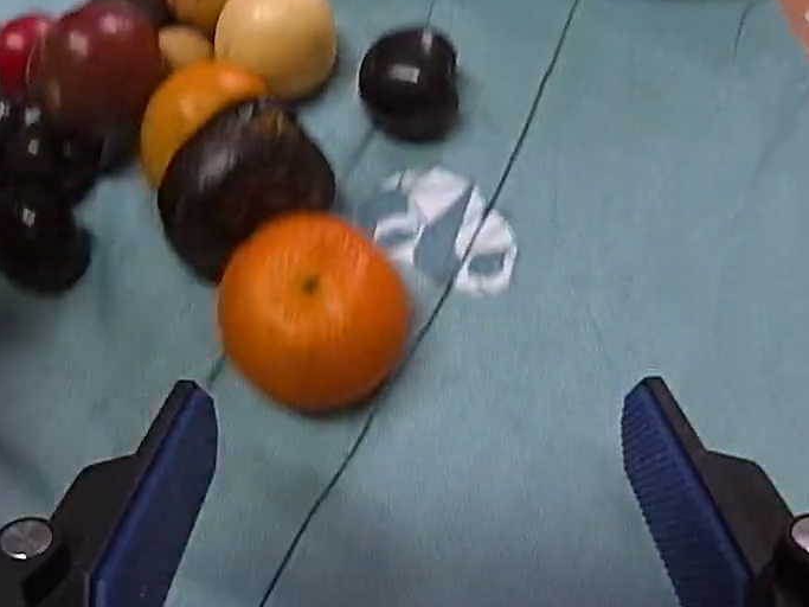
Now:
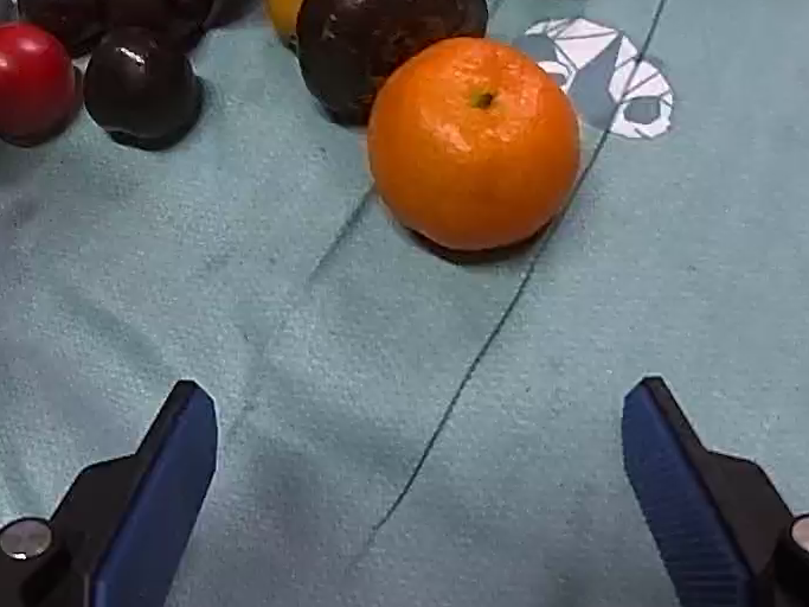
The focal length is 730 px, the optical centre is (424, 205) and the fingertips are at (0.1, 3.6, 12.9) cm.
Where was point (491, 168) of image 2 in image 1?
[312, 347]
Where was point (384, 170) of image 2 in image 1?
[228, 339]
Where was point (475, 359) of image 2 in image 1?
[315, 504]
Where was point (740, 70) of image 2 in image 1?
[588, 218]
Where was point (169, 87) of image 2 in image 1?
[57, 243]
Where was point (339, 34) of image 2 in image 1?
[192, 211]
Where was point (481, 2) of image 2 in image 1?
[327, 172]
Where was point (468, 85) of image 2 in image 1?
[294, 271]
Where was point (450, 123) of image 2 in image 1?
[277, 306]
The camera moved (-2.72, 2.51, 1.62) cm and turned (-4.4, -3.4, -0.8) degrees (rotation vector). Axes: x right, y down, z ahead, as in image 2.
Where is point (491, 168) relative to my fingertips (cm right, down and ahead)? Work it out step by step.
Same point in image 1: (312, 347)
Lens distortion: small
With the camera's turn undone = (312, 347) rotated by (4.4, 3.4, 0.8) degrees = (356, 287)
Shift in x = 356 - 491 = -135 px
Pixels from centre = 356 - 424 = -68 px
Depth = (focal length * move right - pixels from centre * move ahead) / shift = (730 * (-2.72) - (-68) * 1.62) / (-135) = (-1985.6 - (-110.16)) / (-135) = -1875.44 / (-135) = 13.9 cm
Right of the camera = (x - centre x) * depth / focal length = (491 - 424) * 13.9 / 730 = 1.3 cm
Down from the camera = (y - centre y) * depth / focal length = (168 - 205) * 13.9 / 730 = -0.7 cm
Offset = (right, down, depth) - fingertips = (1.3, -0.7, 13.9) - (0.1, 3.6, 12.9) = (1.2, -4.3, 1.0) cm
Between the fingers? no
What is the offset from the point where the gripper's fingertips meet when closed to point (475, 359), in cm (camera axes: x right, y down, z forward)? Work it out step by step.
Same point in image 1: (315, 504)
Lens distortion: too large to triangulate
Depth ≈ 14.7 cm
Right of the camera = (x - centre x) * depth / focal length = (475 - 424) * 14.7 / 730 = 1.0 cm
Down from the camera = (y - centre y) * depth / focal length = (359 - 205) * 14.7 / 730 = 3.1 cm
Offset = (right, down, depth) - fingertips = (1.0, 3.1, 14.7) - (0.1, 3.6, 12.9) = (0.9, -0.5, 1.8) cm
Between the fingers? no
